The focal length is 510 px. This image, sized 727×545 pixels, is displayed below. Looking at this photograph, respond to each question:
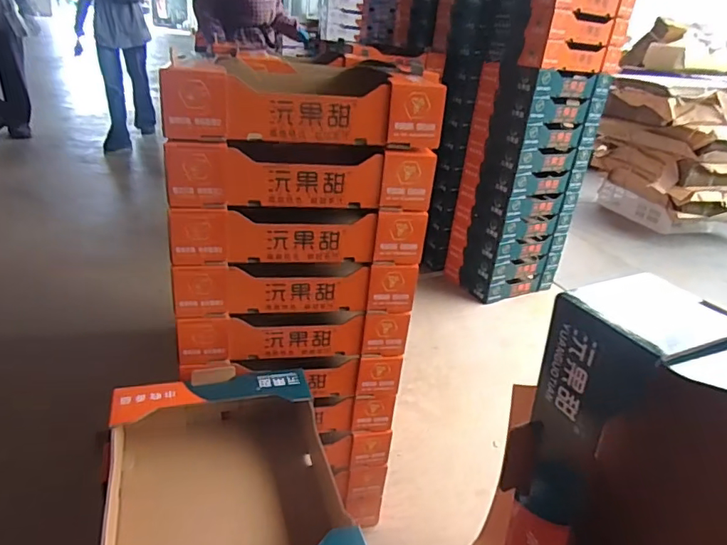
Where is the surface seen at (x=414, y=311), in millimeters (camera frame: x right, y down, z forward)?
(202, 153, 2010)

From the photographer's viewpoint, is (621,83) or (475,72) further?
(621,83)

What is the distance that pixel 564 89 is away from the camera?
1.734 m

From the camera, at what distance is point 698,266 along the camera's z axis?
245.0 cm

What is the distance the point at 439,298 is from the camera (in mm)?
2126

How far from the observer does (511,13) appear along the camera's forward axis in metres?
1.690

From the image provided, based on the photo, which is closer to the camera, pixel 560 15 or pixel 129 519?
pixel 129 519

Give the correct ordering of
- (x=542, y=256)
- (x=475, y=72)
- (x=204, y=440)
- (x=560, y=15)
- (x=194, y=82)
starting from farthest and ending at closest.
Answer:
(x=542, y=256)
(x=475, y=72)
(x=560, y=15)
(x=204, y=440)
(x=194, y=82)

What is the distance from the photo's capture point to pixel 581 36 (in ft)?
5.412

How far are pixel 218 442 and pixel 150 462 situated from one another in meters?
0.104

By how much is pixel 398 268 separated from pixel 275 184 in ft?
0.797

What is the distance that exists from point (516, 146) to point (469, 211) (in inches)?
13.97

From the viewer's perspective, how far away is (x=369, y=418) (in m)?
0.984

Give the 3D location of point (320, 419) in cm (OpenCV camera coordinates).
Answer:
(-8.3, 28.1, 97.4)

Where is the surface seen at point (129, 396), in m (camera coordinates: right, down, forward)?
(-0.348, 0.185, 0.759)

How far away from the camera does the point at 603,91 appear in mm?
1794

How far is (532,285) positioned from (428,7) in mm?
1212

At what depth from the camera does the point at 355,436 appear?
99.4 cm

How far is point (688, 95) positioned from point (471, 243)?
50.57 inches

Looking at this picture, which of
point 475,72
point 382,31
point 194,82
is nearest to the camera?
point 194,82

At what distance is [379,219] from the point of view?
79.1 cm

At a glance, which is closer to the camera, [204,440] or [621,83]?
[204,440]

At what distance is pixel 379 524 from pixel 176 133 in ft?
2.966
